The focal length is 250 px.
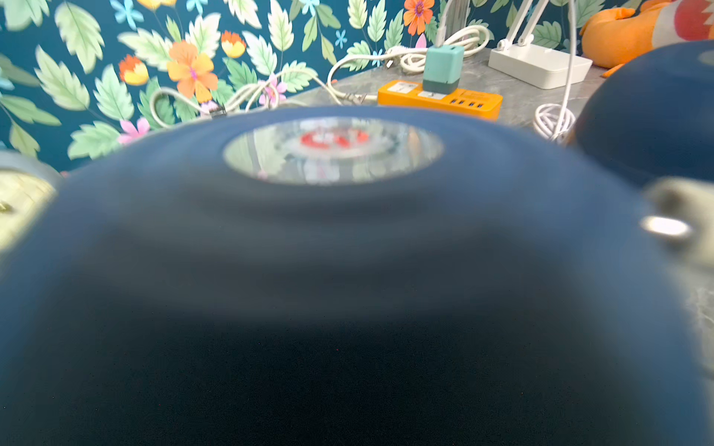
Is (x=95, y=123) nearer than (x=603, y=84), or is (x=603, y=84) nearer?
(x=603, y=84)

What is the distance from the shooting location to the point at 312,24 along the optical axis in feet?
1.503

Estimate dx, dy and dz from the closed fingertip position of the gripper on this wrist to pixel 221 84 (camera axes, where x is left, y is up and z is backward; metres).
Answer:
(0.215, 0.280, -0.340)

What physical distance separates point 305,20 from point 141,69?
0.278 meters

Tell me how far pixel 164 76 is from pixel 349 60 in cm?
33.6

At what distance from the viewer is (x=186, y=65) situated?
1.316 ft

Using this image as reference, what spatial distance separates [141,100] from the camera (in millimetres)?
399

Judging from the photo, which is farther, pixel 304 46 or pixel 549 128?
pixel 304 46

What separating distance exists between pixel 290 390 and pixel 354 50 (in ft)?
1.962

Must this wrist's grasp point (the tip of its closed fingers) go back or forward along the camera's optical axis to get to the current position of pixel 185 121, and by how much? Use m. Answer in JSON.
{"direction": "forward", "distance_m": 0.342}

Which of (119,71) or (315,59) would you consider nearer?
(119,71)

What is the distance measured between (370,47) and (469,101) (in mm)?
328

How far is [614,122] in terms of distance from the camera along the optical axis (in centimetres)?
11.7

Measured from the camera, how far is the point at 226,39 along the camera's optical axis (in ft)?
1.342

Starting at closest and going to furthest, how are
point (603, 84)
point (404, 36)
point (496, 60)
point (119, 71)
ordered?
point (603, 84) < point (119, 71) < point (496, 60) < point (404, 36)

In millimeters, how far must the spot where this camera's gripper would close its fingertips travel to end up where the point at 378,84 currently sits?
489

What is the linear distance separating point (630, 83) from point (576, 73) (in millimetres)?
345

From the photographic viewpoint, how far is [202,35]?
392mm

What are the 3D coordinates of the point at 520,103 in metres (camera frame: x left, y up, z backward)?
(-0.248, 0.160, -0.351)

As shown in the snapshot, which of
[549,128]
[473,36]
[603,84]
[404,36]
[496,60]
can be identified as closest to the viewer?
[603,84]

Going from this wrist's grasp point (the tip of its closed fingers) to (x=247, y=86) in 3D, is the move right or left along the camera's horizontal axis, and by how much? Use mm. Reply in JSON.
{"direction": "left", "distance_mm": 176}

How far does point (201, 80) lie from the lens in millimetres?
419

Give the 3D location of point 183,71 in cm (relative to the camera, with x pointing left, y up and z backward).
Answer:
(26.1, 23.2, -40.3)

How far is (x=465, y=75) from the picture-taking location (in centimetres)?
45.2

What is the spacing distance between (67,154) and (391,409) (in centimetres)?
57.2

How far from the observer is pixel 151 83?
0.393 m

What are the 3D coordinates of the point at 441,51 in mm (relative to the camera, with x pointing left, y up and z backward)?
(-119, 202, -309)
